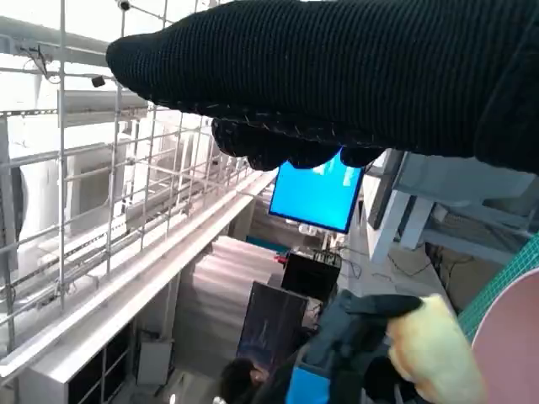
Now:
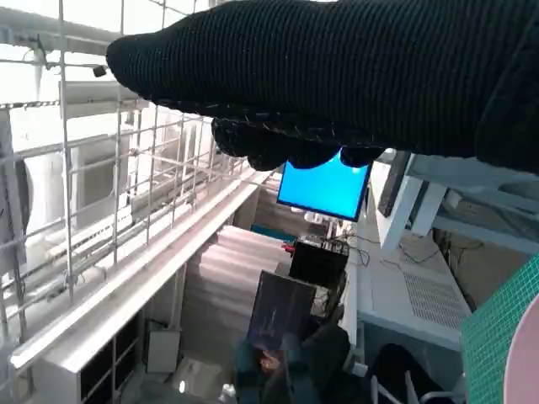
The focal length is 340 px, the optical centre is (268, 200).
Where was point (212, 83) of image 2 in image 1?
on the gripper
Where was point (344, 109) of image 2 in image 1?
on the gripper
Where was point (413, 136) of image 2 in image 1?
on the gripper
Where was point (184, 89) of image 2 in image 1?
on the gripper
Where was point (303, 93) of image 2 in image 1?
on the gripper
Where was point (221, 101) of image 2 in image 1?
on the gripper
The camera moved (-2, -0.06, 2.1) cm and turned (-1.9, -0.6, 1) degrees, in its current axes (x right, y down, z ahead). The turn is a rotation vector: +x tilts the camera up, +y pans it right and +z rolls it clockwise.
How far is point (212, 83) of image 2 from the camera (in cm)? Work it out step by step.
Match in image 1: it moves with the camera, so can't triangulate
Estimated depth ≈ 6.8 cm
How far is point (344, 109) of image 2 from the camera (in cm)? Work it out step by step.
Match in image 1: it moves with the camera, so can't triangulate
Estimated depth ≈ 6.2 cm
